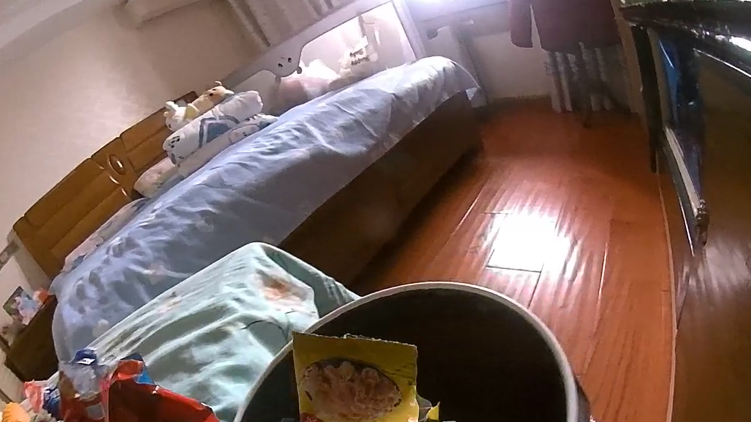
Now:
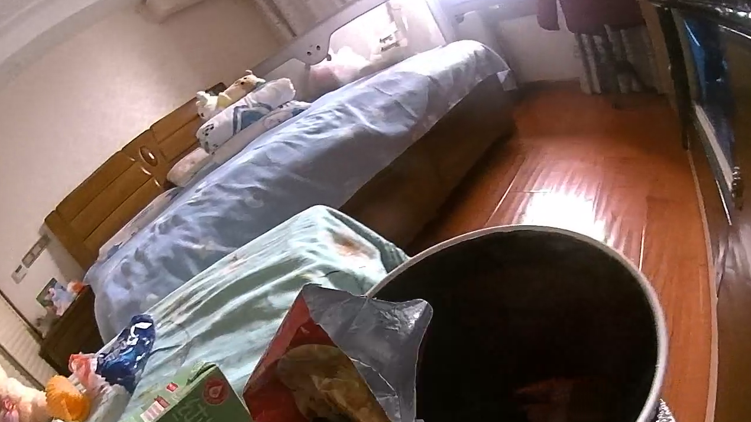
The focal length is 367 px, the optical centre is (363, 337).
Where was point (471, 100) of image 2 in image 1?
[436, 118]
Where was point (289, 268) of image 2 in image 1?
[213, 317]
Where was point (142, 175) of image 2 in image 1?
[110, 184]
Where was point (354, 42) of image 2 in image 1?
[325, 55]
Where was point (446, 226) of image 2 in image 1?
[403, 249]
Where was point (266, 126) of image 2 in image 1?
[231, 139]
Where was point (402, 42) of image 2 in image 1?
[372, 57]
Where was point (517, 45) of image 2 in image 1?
[489, 61]
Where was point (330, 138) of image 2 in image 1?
[286, 159]
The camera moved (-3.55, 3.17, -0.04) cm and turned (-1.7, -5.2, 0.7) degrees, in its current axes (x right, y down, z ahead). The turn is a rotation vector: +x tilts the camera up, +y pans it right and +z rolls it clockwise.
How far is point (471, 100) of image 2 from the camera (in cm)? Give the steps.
Same point in image 1: (436, 118)
Lens distortion: too large to triangulate
Depth by eye: about 108.0 cm
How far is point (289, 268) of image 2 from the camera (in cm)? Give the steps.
Same point in image 1: (213, 317)
Lens distortion: too large to triangulate
Depth by eye: about 29.0 cm
